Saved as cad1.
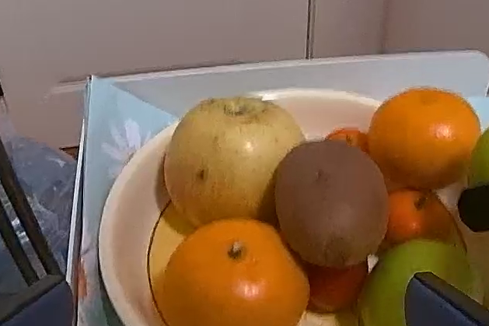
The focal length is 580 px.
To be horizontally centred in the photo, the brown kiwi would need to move left.
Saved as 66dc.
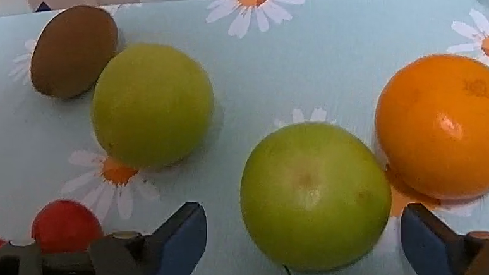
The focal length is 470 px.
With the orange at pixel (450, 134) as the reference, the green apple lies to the left in the picture.
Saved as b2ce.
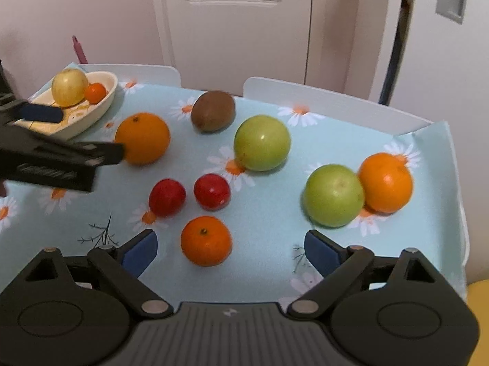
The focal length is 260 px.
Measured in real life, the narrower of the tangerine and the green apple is the tangerine.
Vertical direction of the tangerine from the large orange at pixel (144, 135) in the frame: down
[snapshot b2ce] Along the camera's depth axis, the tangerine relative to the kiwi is closer.
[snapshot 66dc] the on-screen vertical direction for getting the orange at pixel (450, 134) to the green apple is down
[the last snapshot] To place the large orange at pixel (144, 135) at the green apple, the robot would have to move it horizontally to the right in the image.
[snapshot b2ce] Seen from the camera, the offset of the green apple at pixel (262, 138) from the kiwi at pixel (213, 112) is 1.9 inches right, 1.6 inches down and 2.4 inches back.
